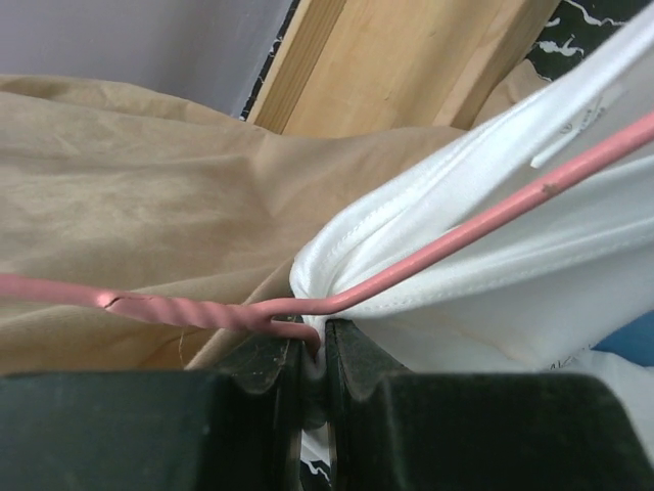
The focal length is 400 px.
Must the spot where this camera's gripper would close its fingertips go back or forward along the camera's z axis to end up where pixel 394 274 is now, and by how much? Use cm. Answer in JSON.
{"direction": "back", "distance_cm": 3.9}

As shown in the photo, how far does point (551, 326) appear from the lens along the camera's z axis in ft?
0.572

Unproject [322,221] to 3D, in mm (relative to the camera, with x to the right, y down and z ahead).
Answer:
(2, -21, 316)

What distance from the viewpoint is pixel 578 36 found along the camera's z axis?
1.033ft

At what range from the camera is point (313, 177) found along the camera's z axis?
32.2cm

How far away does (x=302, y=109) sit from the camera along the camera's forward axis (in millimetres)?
484

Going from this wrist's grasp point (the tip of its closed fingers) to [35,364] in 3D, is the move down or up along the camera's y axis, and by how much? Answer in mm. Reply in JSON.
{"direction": "down", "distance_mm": 20}

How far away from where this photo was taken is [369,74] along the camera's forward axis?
42.9 centimetres

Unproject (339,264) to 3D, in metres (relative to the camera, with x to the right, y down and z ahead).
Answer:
(0.007, 0.005, 0.130)

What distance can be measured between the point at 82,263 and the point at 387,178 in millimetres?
228

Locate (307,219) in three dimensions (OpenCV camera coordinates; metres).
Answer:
(-0.010, -0.022, 0.312)

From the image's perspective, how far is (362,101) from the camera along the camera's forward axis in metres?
0.432

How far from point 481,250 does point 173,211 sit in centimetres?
16.5

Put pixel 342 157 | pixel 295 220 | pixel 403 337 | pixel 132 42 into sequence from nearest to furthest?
pixel 403 337 < pixel 295 220 < pixel 342 157 < pixel 132 42

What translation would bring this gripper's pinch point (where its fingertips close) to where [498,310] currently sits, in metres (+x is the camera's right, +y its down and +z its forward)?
(0.073, 0.006, 0.011)

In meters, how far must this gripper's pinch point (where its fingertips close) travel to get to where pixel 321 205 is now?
0.177

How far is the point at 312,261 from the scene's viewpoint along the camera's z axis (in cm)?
12.8

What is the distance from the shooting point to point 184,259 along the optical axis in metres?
0.201

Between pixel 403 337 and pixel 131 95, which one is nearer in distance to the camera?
pixel 403 337

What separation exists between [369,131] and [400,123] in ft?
0.116

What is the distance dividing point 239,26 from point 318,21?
12.8 centimetres

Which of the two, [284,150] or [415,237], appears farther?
[284,150]

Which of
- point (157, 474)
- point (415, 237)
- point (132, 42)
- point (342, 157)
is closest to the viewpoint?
point (157, 474)

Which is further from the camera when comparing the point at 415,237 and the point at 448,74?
the point at 448,74

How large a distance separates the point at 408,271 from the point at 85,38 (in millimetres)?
480

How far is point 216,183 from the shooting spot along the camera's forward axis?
27.9 centimetres

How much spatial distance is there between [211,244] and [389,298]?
0.126 m
